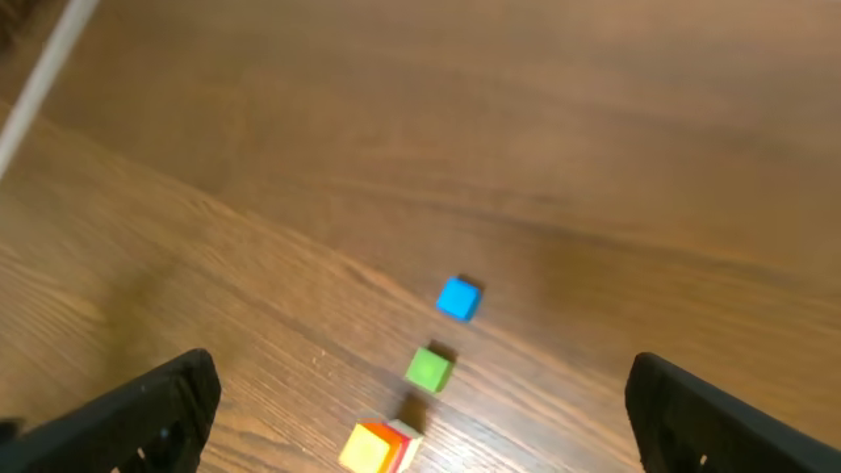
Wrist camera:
Q: Please estimate how far the blue cube at pixel column 457, row 298 lies ahead of the gripper tips along its pointing axis. Round it.
A: 21 centimetres forward.
Q: left/right distance from the fingertips to the blue cube at pixel column 457, row 298
Round it.
A: Probably 3 centimetres to the right.
